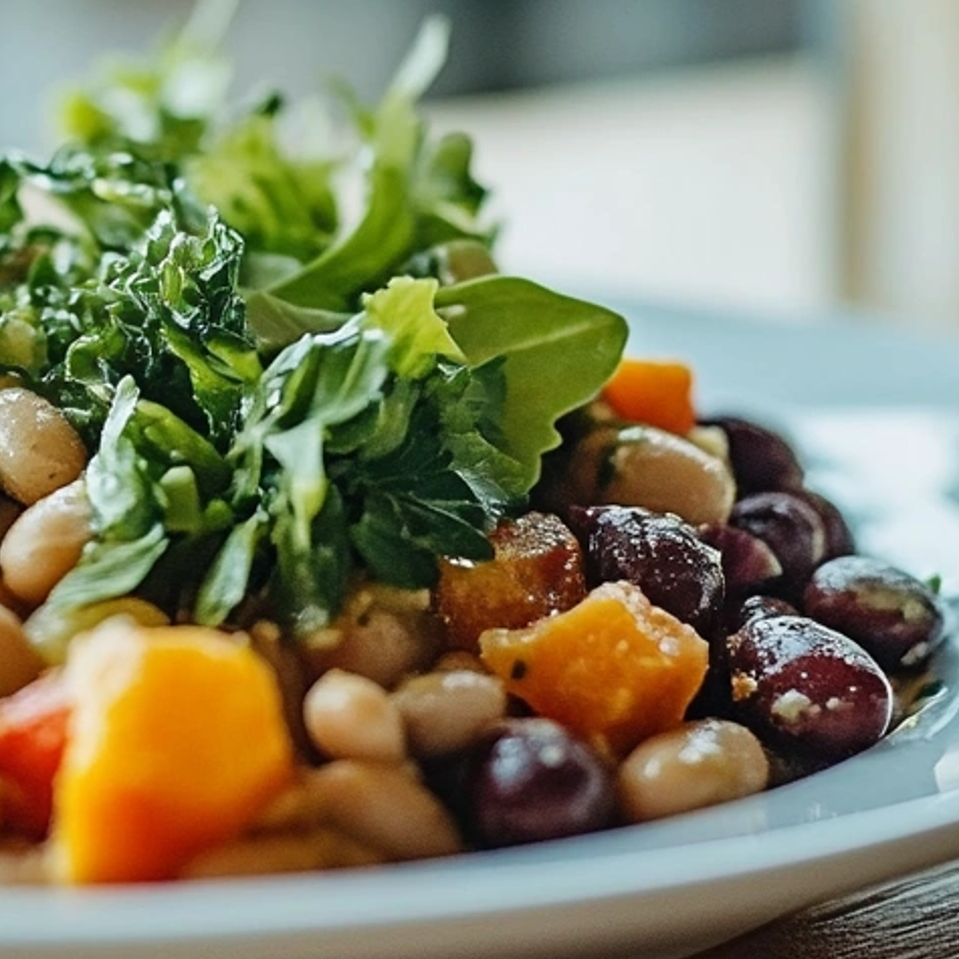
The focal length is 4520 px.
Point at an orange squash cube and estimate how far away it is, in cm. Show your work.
Position in the image: (164, 752)
Edge pixels: (85, 881), (233, 632)
Apparent span = √((233 − 85)² + (881 − 632)²) = 290 px
True span ≈ 2.5 cm
Depth = focal length × true span ÷ apparent span = 4520 × 2.5 ÷ 290 = 39.0 cm
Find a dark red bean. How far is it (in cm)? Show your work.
Position in the image: (806, 685)
Edge pixels: (729, 643), (885, 731)
Apparent span = √((885 − 729)² + (731 − 643)²) = 179 px
True span ≈ 1.7 cm
Depth = focal length × true span ÷ apparent span = 4520 × 1.7 ÷ 179 = 42.9 cm
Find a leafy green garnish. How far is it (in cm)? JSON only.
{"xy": [188, 340], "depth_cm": 46.0}
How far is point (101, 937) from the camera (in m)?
0.358
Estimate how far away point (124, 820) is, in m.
0.390
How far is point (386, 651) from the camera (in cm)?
43.3
